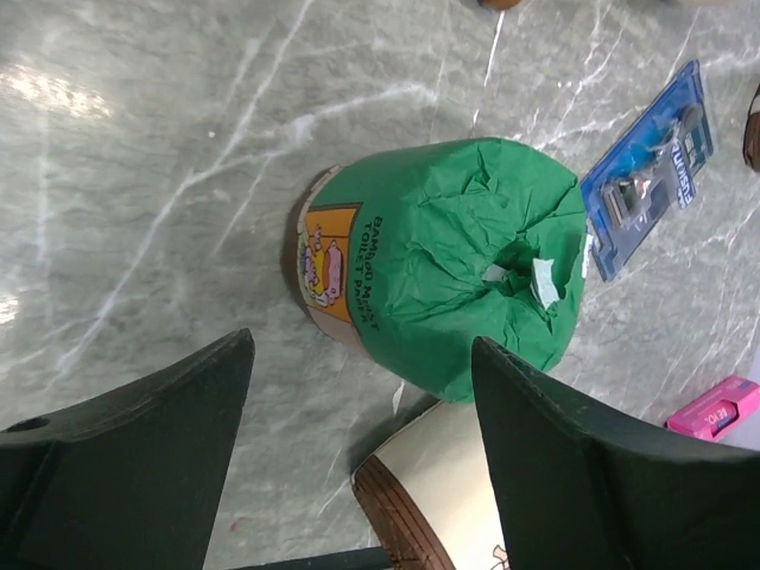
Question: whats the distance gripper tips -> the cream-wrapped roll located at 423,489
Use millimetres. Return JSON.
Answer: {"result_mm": 139}

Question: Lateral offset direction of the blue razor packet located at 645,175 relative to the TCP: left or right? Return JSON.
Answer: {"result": "right"}

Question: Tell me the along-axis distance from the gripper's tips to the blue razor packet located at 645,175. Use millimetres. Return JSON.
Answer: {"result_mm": 239}

